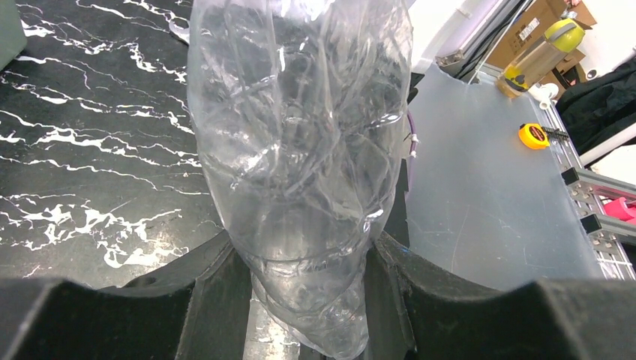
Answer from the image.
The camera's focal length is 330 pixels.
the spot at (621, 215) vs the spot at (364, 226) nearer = the spot at (364, 226)
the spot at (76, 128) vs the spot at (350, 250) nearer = the spot at (350, 250)
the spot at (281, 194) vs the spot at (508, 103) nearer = the spot at (281, 194)
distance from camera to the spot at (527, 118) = 74.8 cm
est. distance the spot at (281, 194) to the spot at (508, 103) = 83.9 cm
